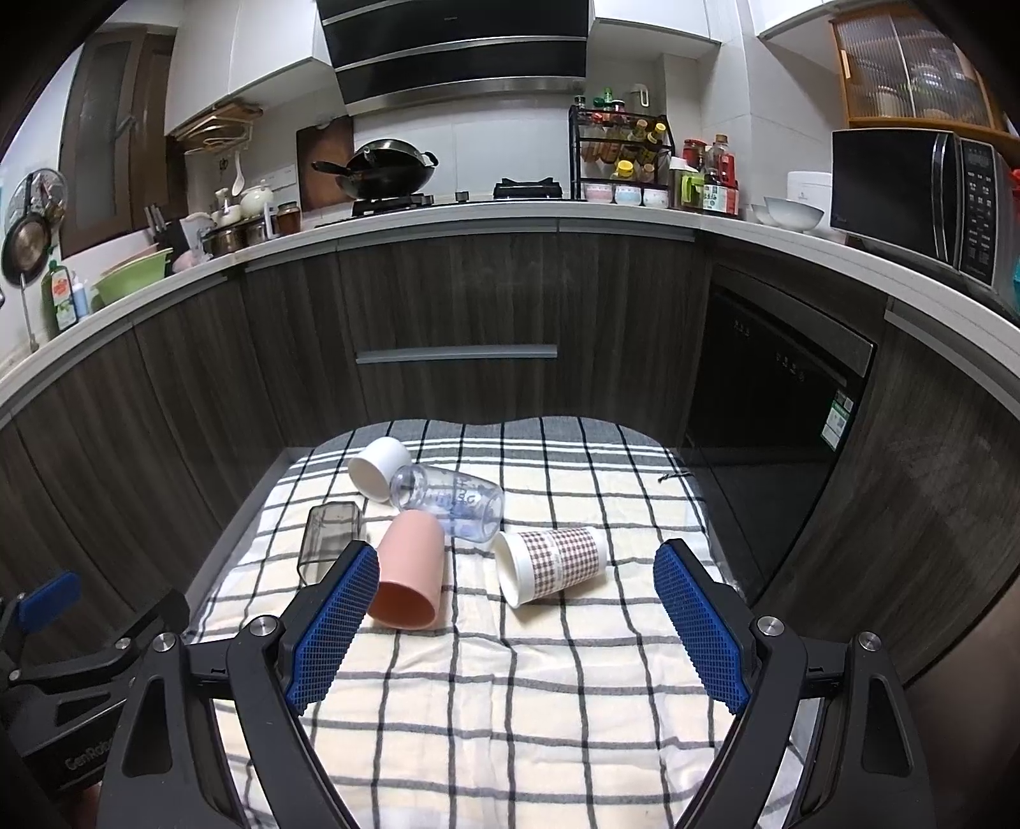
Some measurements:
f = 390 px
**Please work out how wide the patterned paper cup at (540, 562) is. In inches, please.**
2.2 in.

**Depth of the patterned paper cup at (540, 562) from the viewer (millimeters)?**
331 mm.

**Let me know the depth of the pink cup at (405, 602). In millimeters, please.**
342 mm.

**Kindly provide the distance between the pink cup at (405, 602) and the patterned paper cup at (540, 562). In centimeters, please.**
13.6 cm.

